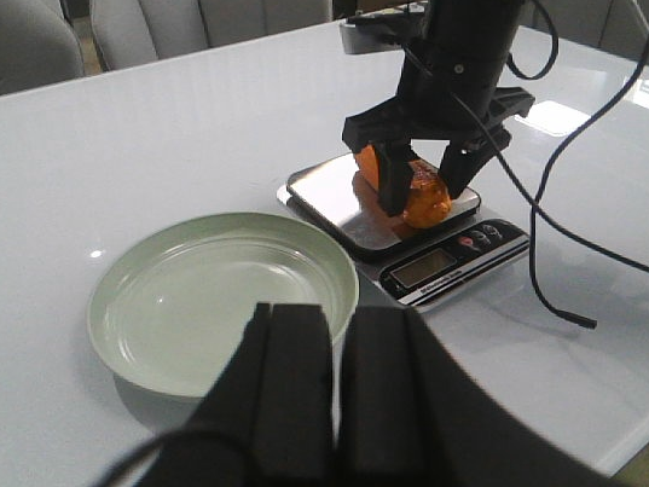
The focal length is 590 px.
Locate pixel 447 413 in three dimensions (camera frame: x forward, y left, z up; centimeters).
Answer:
(7.7, -1.6, -2.2)

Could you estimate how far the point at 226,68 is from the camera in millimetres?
877

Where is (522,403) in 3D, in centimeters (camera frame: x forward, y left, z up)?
(40.2, -13.2, -10.6)

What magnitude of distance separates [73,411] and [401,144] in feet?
0.953

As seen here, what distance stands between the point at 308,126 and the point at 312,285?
0.304 m

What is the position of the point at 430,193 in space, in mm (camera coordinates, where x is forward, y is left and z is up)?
(472, -85, 40)

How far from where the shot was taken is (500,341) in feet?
1.456

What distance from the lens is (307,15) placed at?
1.199 meters

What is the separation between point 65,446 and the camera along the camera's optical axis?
1.250 feet

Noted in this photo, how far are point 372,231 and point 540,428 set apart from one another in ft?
0.625

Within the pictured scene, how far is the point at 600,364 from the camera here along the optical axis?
16.77 inches

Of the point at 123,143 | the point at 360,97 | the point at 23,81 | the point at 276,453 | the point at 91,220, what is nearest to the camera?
the point at 276,453

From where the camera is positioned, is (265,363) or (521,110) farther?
(521,110)

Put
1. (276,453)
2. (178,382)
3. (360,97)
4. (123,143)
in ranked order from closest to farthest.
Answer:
(276,453), (178,382), (123,143), (360,97)

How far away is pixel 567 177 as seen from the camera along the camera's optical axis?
24.42 inches

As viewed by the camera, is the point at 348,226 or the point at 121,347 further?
the point at 348,226

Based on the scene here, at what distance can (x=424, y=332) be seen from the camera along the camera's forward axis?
10.0 cm

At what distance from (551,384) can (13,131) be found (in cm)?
65.9

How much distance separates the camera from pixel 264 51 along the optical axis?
0.928 metres

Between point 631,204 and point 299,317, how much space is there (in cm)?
56.5

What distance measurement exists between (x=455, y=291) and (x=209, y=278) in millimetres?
197

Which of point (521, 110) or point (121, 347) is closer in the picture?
point (121, 347)

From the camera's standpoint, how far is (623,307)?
0.470 meters
